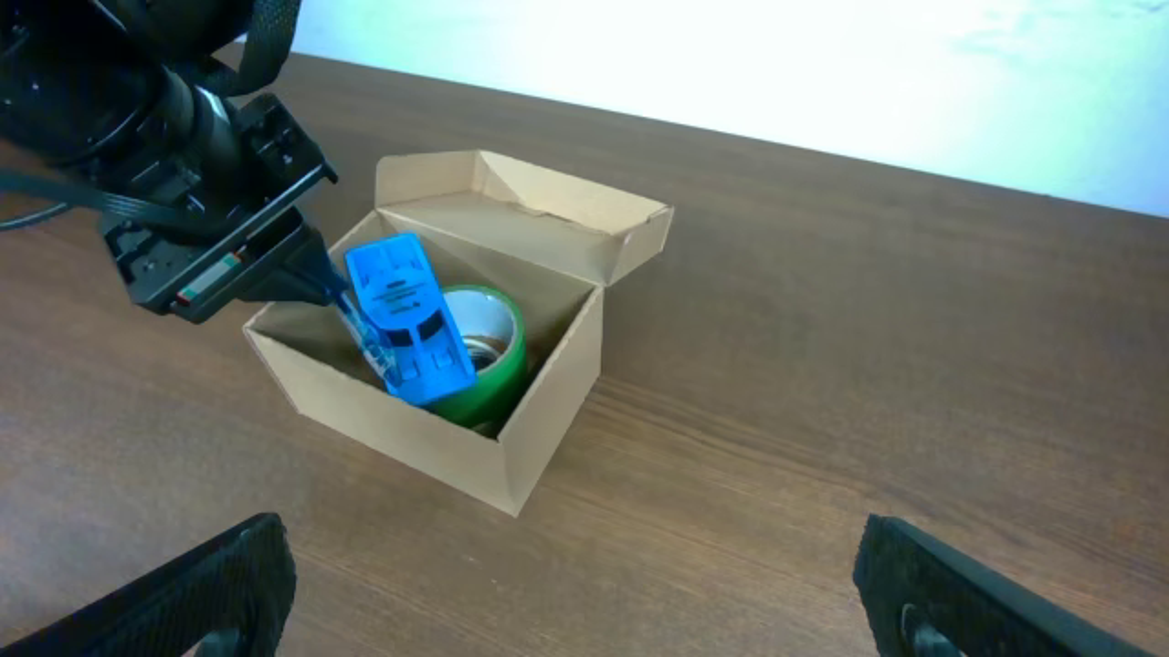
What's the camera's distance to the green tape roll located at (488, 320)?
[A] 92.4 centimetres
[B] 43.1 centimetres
B
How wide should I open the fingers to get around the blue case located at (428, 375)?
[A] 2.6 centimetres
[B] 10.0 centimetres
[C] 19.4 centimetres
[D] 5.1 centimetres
D
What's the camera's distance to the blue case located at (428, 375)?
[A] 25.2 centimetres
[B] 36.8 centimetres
B
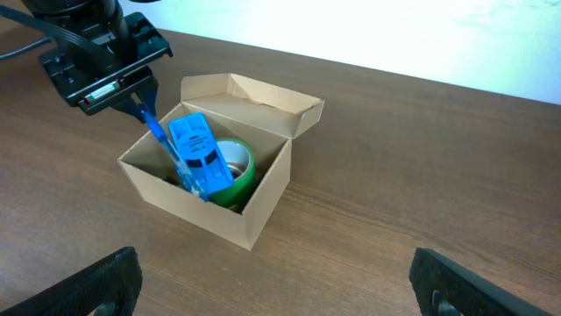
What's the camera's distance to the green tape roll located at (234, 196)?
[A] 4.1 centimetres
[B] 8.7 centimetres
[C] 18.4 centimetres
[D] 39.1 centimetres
D
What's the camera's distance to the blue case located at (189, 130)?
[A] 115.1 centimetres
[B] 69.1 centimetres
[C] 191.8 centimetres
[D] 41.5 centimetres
D
